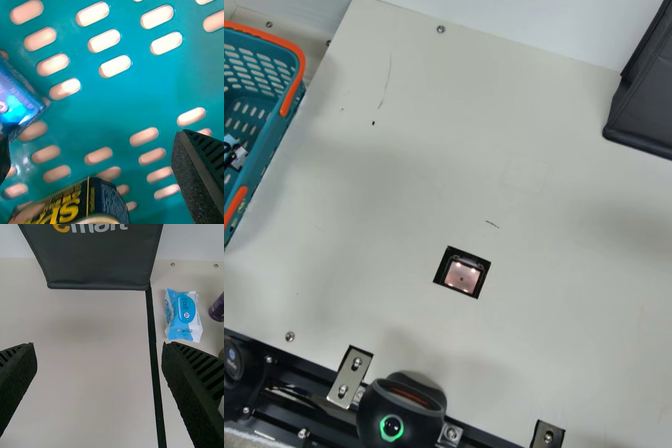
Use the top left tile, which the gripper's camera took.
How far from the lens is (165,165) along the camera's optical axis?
173 mm

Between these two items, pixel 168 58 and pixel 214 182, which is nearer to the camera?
pixel 214 182

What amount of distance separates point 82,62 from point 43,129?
54 millimetres

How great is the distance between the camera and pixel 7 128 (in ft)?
0.447

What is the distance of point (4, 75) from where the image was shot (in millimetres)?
130

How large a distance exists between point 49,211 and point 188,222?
110mm

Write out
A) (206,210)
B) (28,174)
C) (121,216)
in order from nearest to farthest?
(206,210) → (121,216) → (28,174)

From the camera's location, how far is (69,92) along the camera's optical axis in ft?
0.503

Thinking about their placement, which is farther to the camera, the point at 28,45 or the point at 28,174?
the point at 28,174

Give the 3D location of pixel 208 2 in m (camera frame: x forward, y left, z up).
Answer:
(0.145, -0.061, 0.069)

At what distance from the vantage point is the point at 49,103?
0.493 feet

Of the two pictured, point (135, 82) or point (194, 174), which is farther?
point (135, 82)

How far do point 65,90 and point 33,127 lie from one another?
36mm

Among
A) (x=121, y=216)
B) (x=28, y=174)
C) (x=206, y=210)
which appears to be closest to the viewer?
(x=206, y=210)

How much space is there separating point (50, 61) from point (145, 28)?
0.065 metres

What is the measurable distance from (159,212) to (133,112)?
0.288 ft

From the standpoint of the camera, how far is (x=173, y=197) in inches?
7.09

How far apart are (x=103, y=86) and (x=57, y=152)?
0.193ft

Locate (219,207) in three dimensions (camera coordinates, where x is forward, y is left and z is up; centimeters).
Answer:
(6.9, -3.3, -2.9)

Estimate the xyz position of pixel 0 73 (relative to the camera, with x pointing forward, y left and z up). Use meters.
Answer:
(0.129, 0.065, 0.022)

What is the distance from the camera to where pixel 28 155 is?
16.3 cm

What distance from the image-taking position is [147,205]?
18.1 cm

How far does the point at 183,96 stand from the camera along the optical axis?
15.9 cm
